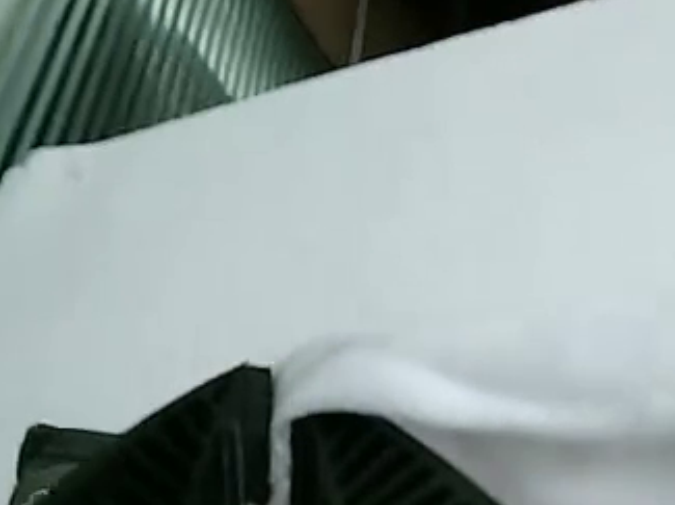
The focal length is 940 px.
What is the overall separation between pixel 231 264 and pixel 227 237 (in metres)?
0.02

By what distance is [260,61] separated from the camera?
140.7cm

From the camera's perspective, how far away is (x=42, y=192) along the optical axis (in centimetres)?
72.4

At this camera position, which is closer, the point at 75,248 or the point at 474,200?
the point at 474,200

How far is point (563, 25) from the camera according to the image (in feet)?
1.93

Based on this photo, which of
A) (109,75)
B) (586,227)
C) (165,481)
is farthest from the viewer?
(109,75)

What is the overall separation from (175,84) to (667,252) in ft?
2.72

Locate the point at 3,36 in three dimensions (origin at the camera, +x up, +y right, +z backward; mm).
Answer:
(207, -320, -899)

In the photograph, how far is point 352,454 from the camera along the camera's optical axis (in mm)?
114

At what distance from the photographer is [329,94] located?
25.51 inches

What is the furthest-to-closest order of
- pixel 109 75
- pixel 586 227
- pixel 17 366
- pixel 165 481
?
pixel 109 75, pixel 17 366, pixel 586 227, pixel 165 481

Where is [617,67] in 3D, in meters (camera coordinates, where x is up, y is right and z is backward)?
(0.107, 0.162, -0.546)

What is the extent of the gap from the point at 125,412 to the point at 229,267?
0.11 meters

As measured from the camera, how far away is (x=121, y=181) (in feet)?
2.26

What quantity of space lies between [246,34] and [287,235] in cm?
86.9

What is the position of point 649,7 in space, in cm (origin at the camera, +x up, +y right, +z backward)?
(14.6, 18.6, -56.7)

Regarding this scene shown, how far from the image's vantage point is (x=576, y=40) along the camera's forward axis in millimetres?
575

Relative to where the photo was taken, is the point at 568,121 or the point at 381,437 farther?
the point at 568,121

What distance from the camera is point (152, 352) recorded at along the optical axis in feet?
1.85

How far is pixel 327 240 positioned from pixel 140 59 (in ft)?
2.08

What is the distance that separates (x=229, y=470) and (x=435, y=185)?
441 millimetres

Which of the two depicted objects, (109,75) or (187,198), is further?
(109,75)

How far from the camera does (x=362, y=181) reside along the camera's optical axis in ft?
1.90
